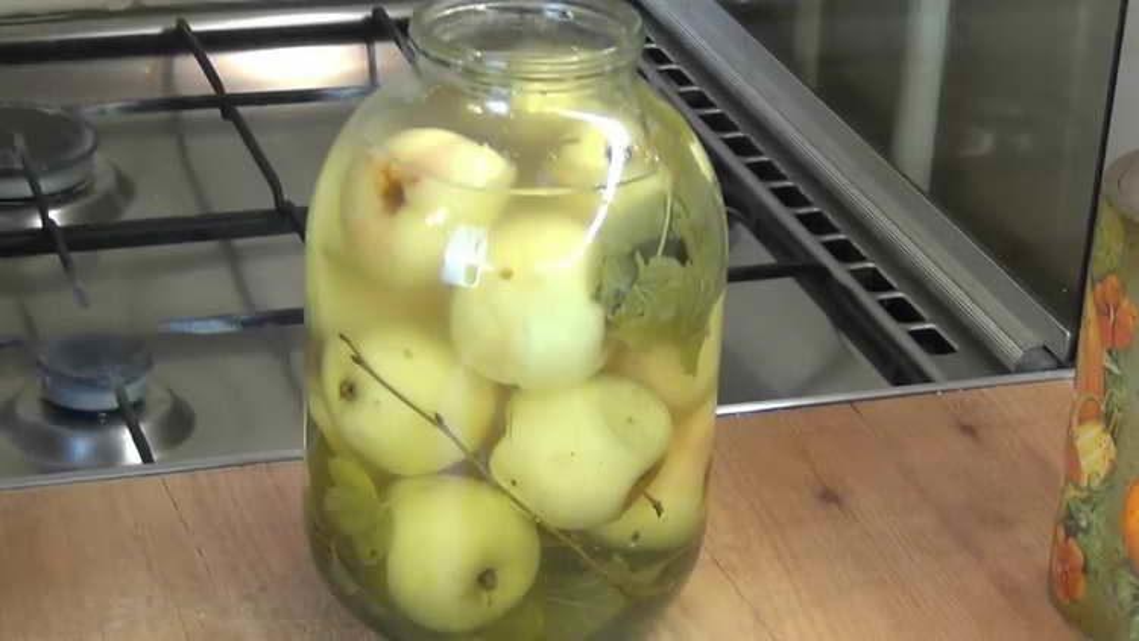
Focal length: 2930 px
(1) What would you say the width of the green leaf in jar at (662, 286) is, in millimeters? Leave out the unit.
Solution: 53
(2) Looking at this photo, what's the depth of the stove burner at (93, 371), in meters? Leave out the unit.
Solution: 1.367
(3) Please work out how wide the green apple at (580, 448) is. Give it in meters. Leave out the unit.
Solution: 0.065
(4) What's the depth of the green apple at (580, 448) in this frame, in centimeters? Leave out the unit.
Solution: 105.6
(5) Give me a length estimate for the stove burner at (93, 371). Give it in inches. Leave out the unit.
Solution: 2.1
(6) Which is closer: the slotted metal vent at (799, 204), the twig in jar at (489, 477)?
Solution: twig in jar
